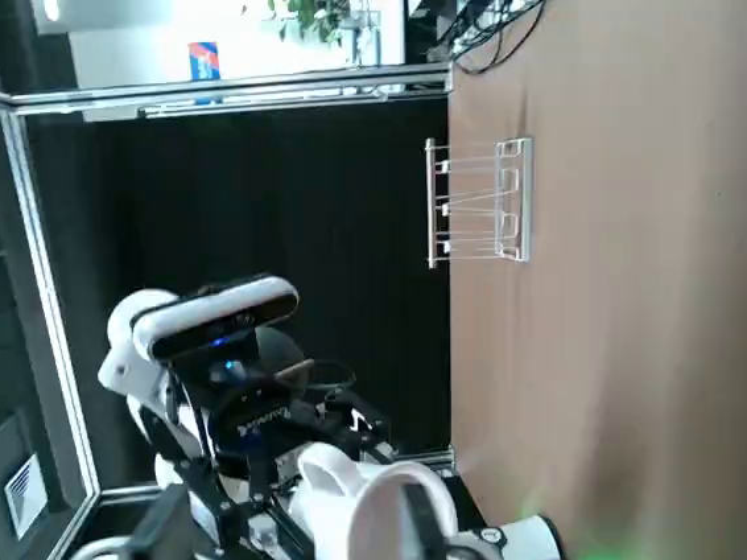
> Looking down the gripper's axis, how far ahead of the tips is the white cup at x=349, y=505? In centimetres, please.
Still 5.7 cm.
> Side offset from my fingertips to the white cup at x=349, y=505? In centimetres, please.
I'd say 1.8 cm right.
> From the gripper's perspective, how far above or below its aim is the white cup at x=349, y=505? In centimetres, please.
Looks like 3.1 cm down.
